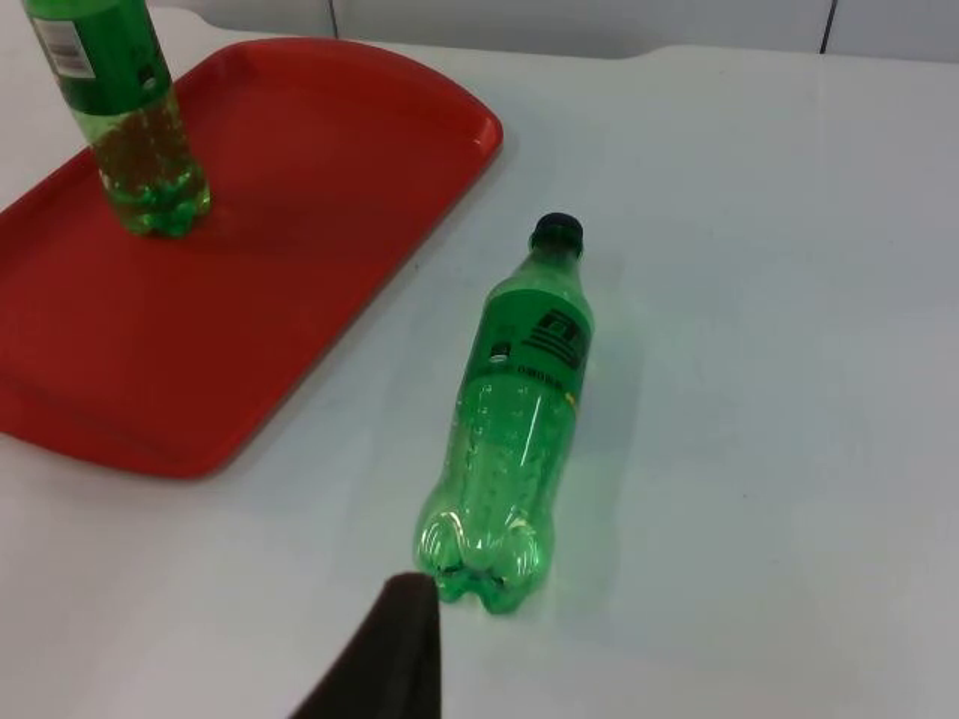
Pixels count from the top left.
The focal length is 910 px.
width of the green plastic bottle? 6.0 cm
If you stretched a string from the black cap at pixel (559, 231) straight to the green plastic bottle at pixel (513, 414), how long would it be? 15.0 cm
